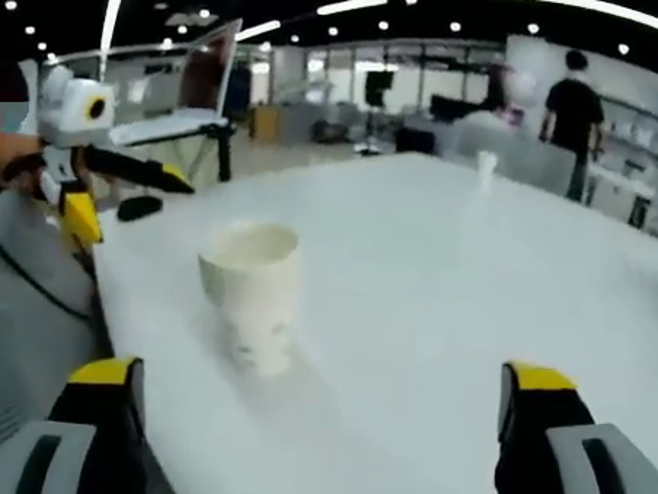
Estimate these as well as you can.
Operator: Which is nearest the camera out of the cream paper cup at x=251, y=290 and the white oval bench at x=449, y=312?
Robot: The cream paper cup is closer.
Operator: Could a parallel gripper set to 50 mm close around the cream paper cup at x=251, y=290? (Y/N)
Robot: N
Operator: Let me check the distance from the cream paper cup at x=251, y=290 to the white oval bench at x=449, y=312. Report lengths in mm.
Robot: Straight line: 234 mm.
